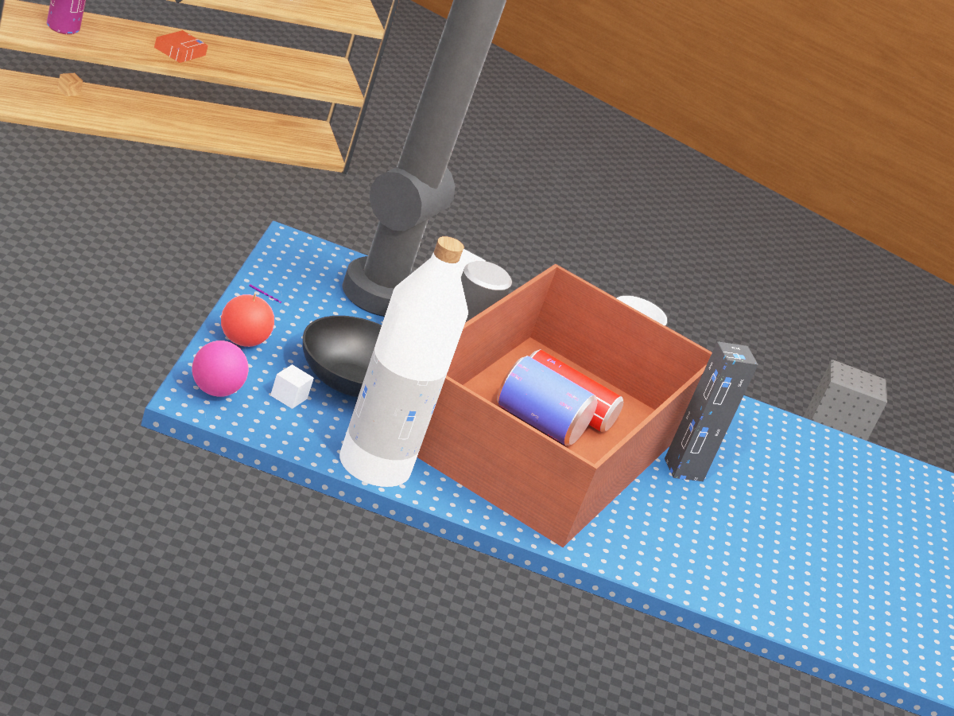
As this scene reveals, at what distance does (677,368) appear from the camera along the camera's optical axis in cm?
236.3

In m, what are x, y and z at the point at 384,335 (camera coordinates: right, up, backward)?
(-0.104, 0.026, -1.996)

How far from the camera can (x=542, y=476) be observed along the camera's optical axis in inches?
81.33

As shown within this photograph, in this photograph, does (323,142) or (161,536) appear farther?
(323,142)

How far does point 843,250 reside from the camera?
4719 millimetres

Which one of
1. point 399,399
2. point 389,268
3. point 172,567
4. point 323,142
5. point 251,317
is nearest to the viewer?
point 399,399

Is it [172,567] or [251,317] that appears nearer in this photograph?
[251,317]

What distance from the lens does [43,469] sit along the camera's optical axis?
2988 millimetres

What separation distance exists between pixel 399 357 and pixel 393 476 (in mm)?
165

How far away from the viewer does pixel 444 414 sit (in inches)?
82.89

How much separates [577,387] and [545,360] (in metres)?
0.088

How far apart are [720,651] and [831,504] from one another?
2.818 ft

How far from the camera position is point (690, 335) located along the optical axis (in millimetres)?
4073

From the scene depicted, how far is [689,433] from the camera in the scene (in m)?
2.254

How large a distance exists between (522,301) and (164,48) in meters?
1.929

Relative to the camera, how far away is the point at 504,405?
226.3cm

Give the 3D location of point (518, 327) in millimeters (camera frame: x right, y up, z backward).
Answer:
(56, 41, -2390)

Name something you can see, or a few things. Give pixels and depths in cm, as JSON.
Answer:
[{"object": "bottle", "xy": [407, 370], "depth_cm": 199.0}, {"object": "block", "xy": [292, 387], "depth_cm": 214.0}]
